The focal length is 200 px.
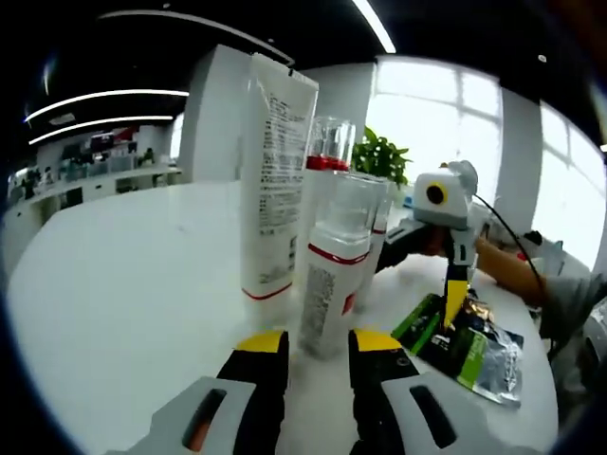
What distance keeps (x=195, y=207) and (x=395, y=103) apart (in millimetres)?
2602

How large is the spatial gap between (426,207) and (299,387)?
23.1cm

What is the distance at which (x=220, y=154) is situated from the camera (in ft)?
7.79

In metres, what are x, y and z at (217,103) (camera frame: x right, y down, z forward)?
(-1.277, -1.808, 2.002)

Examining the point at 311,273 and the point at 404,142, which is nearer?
the point at 311,273

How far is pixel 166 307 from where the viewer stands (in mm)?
135

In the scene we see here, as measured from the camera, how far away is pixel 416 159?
2.03m

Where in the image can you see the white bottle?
(331, 274)

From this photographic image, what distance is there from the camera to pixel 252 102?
0.280 ft

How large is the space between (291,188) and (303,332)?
3.75 inches

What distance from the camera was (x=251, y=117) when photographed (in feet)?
0.29

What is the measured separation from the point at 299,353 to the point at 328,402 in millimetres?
44

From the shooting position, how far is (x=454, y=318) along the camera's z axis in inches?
6.66

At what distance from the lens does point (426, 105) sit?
1.75 m

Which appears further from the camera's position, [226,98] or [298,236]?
[226,98]

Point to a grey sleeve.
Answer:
(569, 294)

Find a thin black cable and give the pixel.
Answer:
(508,228)

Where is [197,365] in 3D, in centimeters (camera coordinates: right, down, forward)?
(-7.6, 8.3, 9.7)

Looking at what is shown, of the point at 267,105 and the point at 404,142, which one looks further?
the point at 404,142

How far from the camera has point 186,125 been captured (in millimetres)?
2093
